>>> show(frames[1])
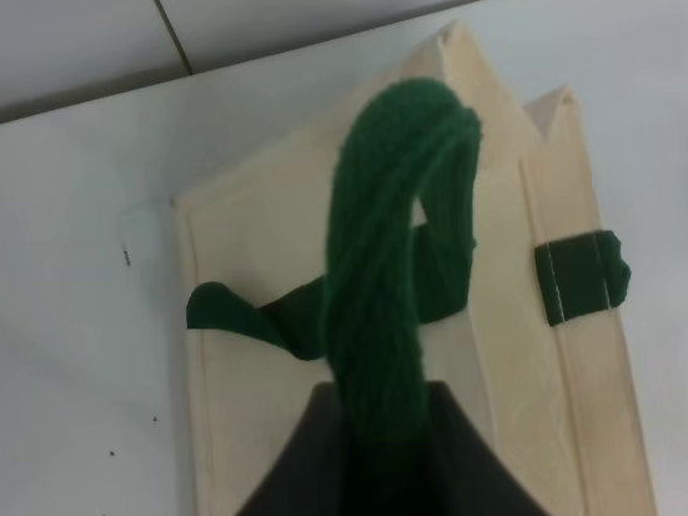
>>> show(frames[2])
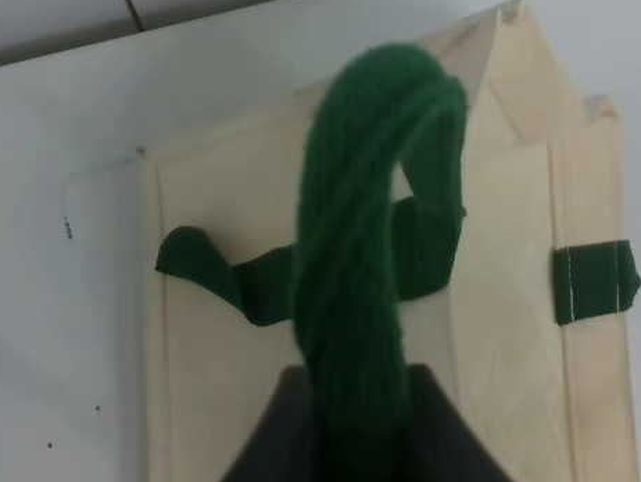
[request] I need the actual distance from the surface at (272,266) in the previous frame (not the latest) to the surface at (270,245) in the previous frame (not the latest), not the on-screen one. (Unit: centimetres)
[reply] 1.4 centimeters
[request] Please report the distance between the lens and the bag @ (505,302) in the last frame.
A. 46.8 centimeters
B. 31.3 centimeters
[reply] A.
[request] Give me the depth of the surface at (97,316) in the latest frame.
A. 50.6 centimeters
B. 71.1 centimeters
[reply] A.
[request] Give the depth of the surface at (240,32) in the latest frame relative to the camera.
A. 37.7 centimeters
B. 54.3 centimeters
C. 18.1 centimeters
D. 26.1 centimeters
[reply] B.
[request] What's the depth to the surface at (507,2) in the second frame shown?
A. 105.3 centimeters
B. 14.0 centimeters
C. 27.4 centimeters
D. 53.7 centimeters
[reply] D.
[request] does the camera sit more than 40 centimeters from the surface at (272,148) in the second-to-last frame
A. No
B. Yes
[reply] B.
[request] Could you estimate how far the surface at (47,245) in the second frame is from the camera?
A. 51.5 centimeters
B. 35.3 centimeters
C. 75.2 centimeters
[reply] A.
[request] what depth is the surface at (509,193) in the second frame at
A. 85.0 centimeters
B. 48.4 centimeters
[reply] B.
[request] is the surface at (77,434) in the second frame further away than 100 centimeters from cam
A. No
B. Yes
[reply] A.
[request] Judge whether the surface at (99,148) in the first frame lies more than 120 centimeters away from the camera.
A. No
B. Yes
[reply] A.
